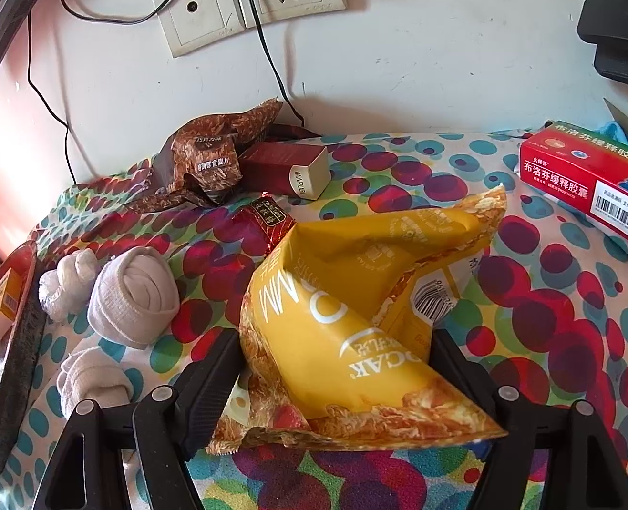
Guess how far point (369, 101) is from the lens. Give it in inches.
It's 8.9 in away.

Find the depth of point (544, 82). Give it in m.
Estimated at 0.171 m.

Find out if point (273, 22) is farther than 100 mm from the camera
Yes.

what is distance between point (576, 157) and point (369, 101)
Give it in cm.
About 17.5 cm.

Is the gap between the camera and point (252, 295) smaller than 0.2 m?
Yes.

